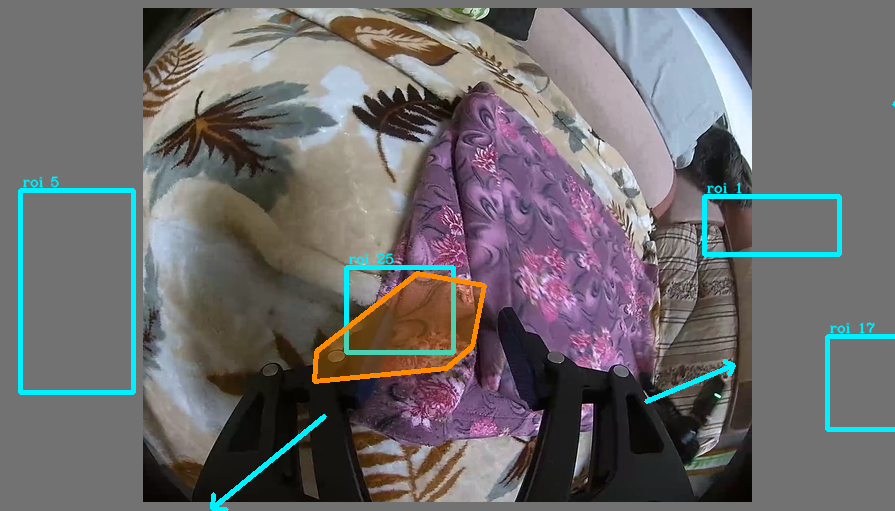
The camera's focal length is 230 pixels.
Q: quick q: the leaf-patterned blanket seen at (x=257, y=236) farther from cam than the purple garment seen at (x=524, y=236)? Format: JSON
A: {"estimate": false}
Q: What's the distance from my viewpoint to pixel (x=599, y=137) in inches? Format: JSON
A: {"estimate_in": 15.0}
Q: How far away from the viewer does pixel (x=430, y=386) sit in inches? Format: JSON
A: {"estimate_in": 3.5}
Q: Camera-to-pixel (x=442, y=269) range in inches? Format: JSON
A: {"estimate_in": 4.7}
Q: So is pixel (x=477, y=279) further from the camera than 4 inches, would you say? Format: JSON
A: {"estimate": true}
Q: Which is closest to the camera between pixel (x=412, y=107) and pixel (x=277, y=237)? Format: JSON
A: {"estimate": "pixel (x=277, y=237)"}
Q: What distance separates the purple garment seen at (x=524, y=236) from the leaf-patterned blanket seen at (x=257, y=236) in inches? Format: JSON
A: {"estimate_in": 6.5}
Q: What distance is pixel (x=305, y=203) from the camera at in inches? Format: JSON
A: {"estimate_in": 4.4}
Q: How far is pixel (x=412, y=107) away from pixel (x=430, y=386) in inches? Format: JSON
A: {"estimate_in": 7.9}
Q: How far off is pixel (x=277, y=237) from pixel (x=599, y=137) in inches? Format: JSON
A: {"estimate_in": 22.4}
